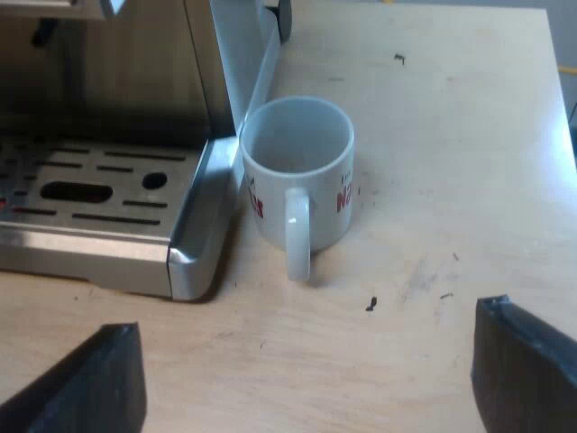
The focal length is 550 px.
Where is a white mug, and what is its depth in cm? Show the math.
Position in the image: (297, 140)
Edge pixels: (297, 96), (297, 280)
Size in the image = 280 − 96 = 184 px
True size ≈ 13.7 cm
Depth = focal length × true size ÷ size in the image = 550 × 13.7 ÷ 184 = 41.0 cm
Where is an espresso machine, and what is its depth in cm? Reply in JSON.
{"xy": [129, 96], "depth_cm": 43.4}
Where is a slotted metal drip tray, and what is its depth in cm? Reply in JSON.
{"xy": [75, 187], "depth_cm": 42.4}
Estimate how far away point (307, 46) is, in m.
0.605
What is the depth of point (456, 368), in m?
0.378
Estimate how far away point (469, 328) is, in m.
0.395
